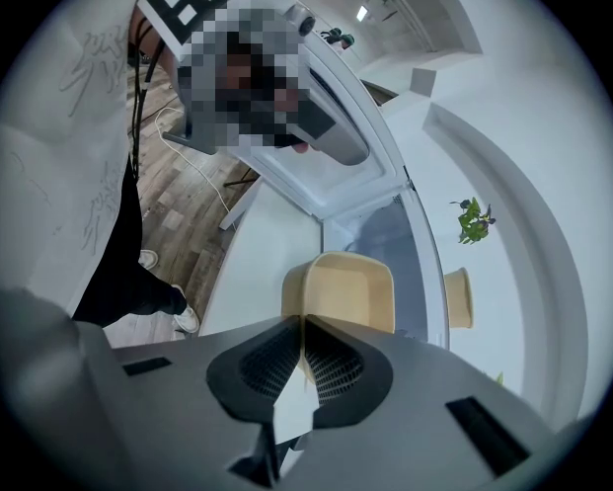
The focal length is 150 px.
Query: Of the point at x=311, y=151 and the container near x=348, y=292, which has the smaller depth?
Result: The container near x=348, y=292
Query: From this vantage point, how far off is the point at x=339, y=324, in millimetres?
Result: 90 millimetres
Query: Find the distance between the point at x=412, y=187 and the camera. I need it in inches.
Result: 9.9 inches
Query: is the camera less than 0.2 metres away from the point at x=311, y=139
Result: Yep
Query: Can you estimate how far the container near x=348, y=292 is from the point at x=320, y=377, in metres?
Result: 0.090 metres
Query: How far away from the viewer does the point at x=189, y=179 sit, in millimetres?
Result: 770 millimetres
